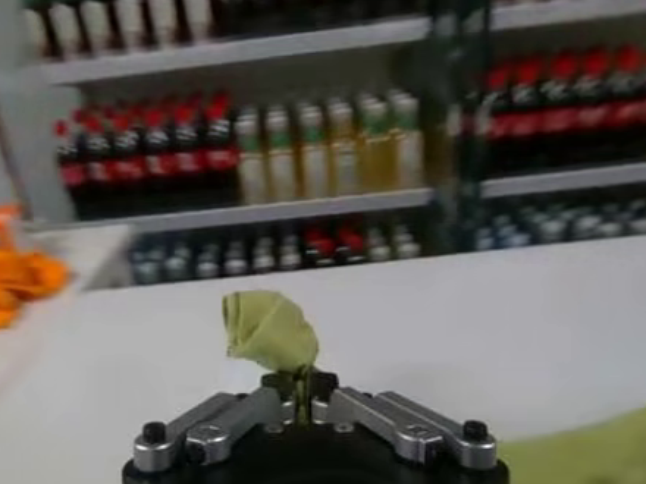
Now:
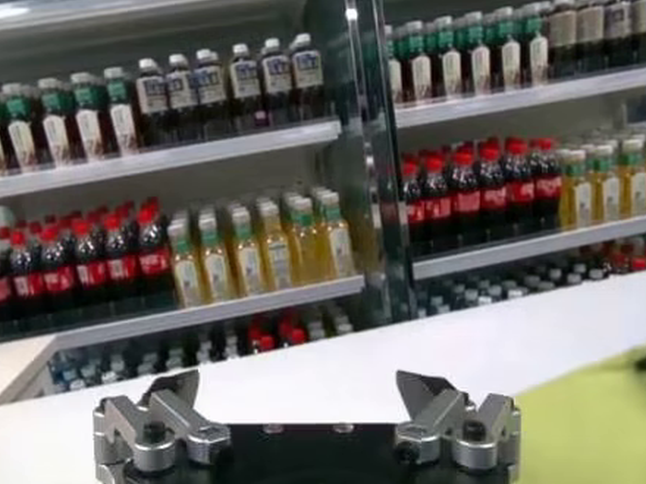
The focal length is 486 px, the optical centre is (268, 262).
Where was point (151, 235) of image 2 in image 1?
[220, 129]
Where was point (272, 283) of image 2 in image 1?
[336, 188]
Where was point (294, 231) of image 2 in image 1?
[364, 136]
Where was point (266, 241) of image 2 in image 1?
[334, 145]
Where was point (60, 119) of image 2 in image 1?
[134, 1]
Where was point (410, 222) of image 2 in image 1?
[488, 137]
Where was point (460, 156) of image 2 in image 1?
[560, 65]
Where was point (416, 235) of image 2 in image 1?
[493, 150]
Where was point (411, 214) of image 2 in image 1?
[491, 129]
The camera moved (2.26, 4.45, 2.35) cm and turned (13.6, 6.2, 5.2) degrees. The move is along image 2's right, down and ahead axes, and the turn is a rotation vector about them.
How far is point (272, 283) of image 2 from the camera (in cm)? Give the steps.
Same point in image 1: (336, 188)
Lens distortion: small
With the camera's turn undone = (336, 188) rotated by (-13.6, -6.2, -5.2) degrees = (281, 301)
Shift in y = 301 − 283 = 18 px
Pixels from centre = 301 − 262 = 39 px
Depth = (focal length × move down − pixels from centre × move ahead) / shift = (486 × 4.45 − 39 × 2.35) / 18 = (2162.7 − 91.65) / 18 = 2071.05 / 18 = 115.1 cm
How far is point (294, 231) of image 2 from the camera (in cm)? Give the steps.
Same point in image 1: (364, 136)
Lens distortion: small
With the camera's turn undone = (364, 136) rotated by (-13.6, -6.2, -5.2) degrees = (302, 250)
Shift in y = 250 − 231 = 19 px
Pixels from centre = 250 − 262 = -12 px
Depth = (focal length × move down − pixels from centre × move ahead) / shift = (486 × 4.45 − (-12) × 2.35) / 19 = (2162.7 − (-28.2)) / 19 = 2190.9 / 19 = 115.3 cm
